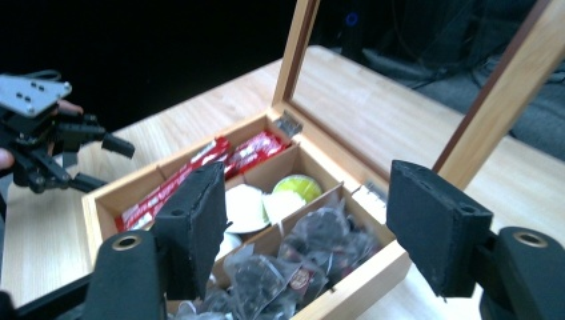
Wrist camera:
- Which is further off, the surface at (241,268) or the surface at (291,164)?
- the surface at (291,164)
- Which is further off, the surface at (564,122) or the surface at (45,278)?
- the surface at (564,122)
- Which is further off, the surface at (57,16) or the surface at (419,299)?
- the surface at (57,16)
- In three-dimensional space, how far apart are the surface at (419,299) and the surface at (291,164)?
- about 6.9 in
